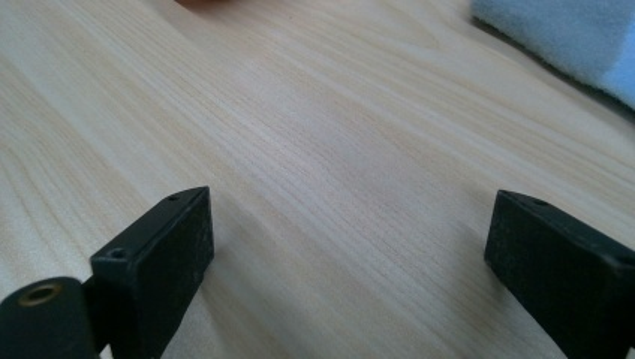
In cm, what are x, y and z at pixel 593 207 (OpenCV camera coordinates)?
(9.3, 0.9, 10.8)

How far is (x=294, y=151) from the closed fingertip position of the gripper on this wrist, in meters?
0.026

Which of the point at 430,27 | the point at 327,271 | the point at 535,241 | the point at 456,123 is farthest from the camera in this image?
the point at 430,27

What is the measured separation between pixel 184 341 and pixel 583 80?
17.2 cm

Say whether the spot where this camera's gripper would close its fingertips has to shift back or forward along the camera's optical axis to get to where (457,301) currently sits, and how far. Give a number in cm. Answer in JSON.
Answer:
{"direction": "back", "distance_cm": 1.8}

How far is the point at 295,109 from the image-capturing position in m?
0.128

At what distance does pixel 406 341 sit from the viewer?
0.090 m

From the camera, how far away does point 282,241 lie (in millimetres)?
103

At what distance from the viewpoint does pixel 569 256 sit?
63 millimetres

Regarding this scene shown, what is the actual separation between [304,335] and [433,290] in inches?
1.57

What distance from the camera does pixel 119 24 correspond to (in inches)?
6.04

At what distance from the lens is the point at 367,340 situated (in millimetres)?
90

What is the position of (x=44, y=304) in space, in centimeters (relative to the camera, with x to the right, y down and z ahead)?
(-4.4, 2.0, 5.2)

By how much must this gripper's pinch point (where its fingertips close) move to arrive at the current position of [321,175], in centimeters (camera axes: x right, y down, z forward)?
(-0.7, -1.0, 0.2)

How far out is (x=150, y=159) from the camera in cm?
11.8

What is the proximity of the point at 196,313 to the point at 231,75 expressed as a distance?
9.4 cm

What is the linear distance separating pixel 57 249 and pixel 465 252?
129 mm

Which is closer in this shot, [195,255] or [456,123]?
[195,255]

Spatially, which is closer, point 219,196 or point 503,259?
point 503,259

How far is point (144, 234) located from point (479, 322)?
0.297ft

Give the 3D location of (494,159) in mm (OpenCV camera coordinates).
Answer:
(65, -8, 117)

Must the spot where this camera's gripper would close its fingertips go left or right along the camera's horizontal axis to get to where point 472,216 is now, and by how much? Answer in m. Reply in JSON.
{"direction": "right", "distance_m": 0.043}

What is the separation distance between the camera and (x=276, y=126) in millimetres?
124

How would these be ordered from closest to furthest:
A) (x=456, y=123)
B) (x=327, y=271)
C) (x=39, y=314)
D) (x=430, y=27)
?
(x=39, y=314) → (x=327, y=271) → (x=456, y=123) → (x=430, y=27)

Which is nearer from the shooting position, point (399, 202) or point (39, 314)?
point (39, 314)

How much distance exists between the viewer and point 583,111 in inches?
5.01

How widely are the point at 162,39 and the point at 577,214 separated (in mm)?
179
